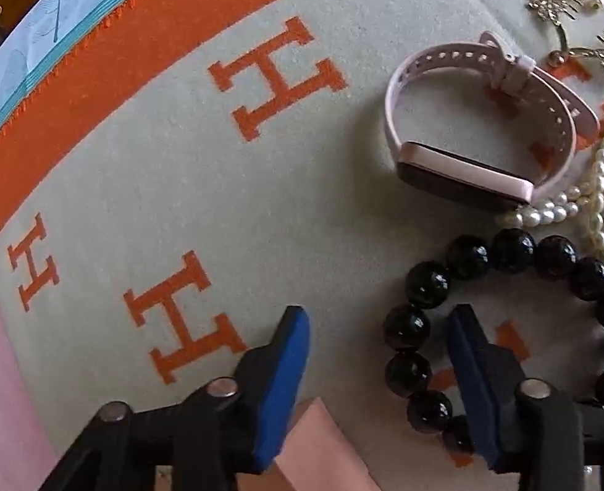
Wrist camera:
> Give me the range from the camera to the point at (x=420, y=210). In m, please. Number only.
0.125
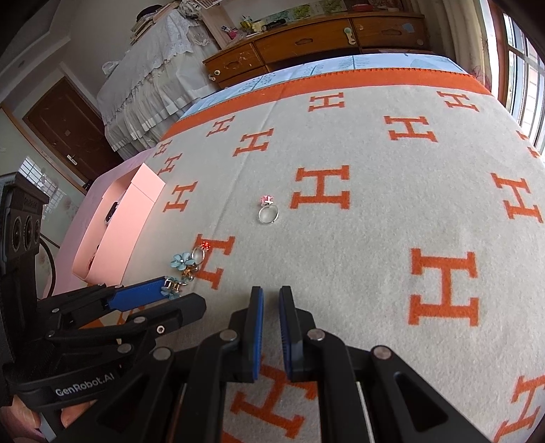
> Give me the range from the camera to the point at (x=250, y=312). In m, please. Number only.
0.092
